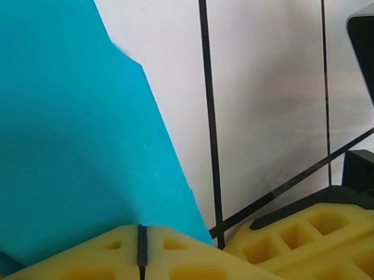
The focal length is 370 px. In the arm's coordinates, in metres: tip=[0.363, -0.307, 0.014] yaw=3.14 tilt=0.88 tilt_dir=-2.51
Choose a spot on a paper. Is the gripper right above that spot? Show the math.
Paper: pixel (1, 70)
Spot straight below the gripper: (131, 239)
Offset right in the image ≈ -0.036 m
Offset up in the image ≈ 0.042 m
Image right, in the arm's axes = (cos(yaw), sin(yaw)) = (cos(3.14), sin(3.14)) = (-1.000, 0.002)
Image up, in the arm's axes = (-sin(yaw), cos(yaw)) = (-0.002, -1.000)
Move = offset right × image right + offset up × image up = -0.036 × (-1.000, 0.002) + 0.042 × (-0.002, -1.000) = (0.036, -0.042) m
New position = tip + move = (0.363, -0.307) + (0.036, -0.042) = (0.399, -0.349) m
Distance to move = √(0.036² + (-0.042)²) = 0.055 m
Lined up (within 0.02 m)? 0.055 ≥ 0.02, so no
